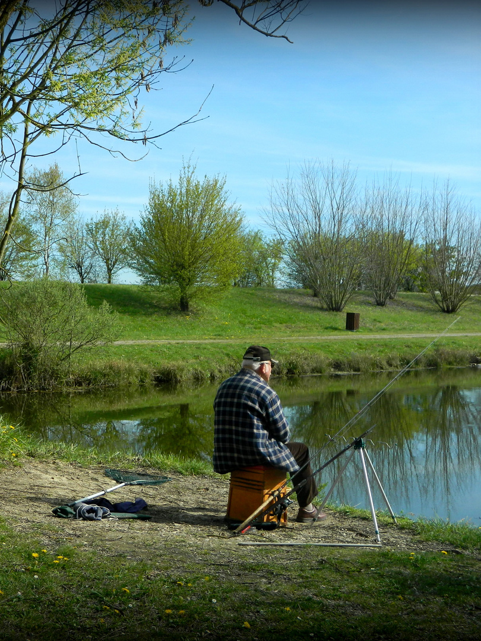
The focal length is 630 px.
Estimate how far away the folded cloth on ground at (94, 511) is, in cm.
546.5
